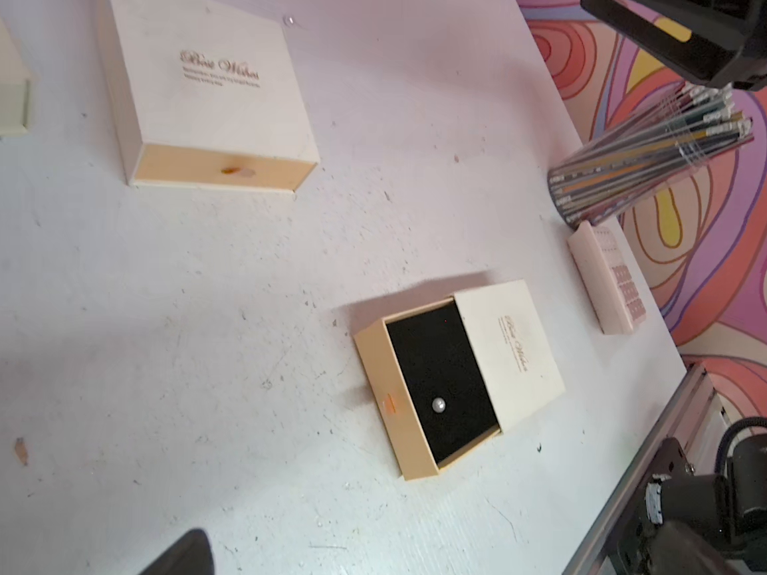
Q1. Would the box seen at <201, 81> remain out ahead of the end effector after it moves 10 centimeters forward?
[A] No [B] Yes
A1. B

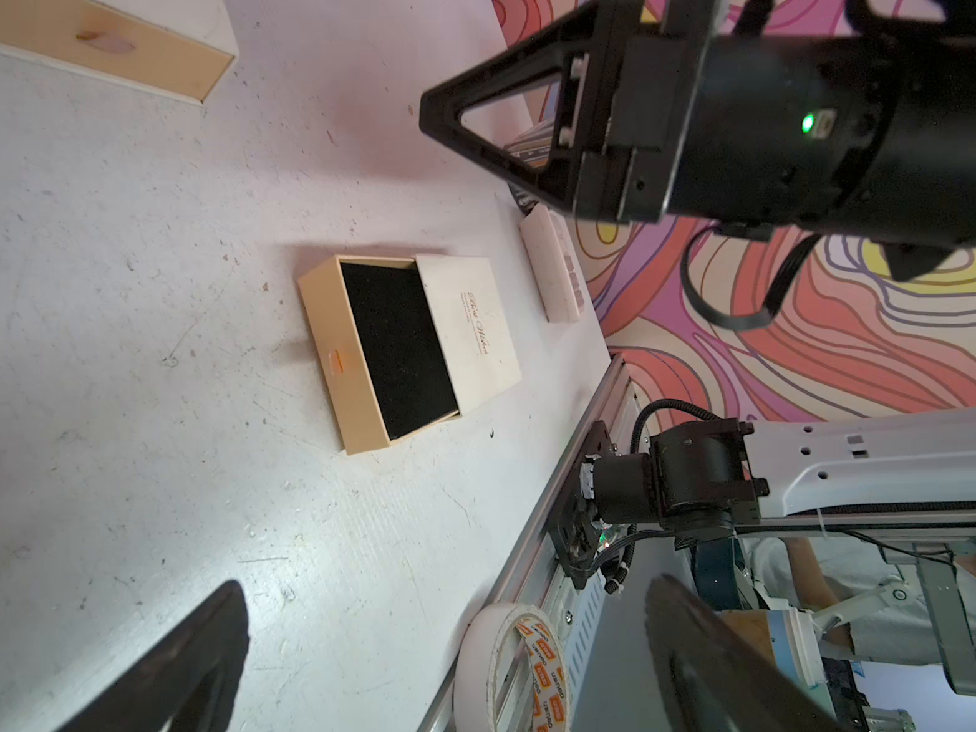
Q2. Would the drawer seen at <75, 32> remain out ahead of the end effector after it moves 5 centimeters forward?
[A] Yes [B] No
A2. A

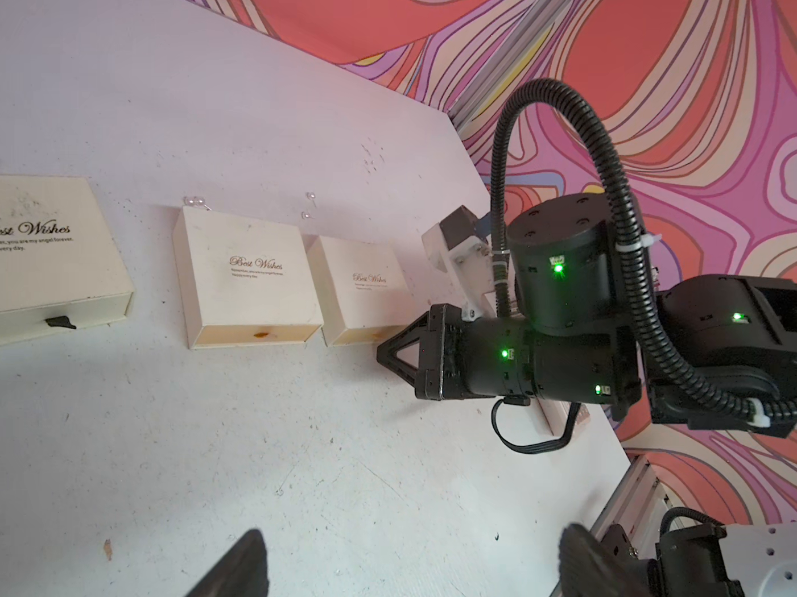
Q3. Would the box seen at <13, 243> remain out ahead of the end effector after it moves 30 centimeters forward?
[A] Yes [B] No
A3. B

